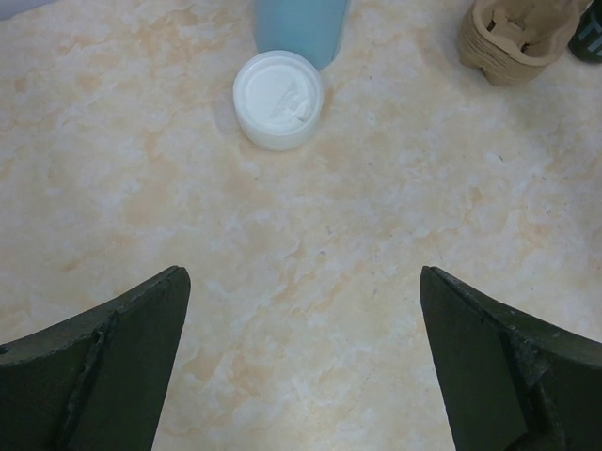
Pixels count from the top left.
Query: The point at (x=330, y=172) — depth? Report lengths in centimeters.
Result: Its depth is about 46 centimeters.
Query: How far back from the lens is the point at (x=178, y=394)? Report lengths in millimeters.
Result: Depth: 397 millimeters.
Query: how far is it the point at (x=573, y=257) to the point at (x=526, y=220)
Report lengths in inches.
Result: 3 inches or so.
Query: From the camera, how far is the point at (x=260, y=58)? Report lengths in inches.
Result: 17 inches from the camera.
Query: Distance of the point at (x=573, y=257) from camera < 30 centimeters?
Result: no
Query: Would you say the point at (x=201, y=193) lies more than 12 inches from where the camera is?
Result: yes
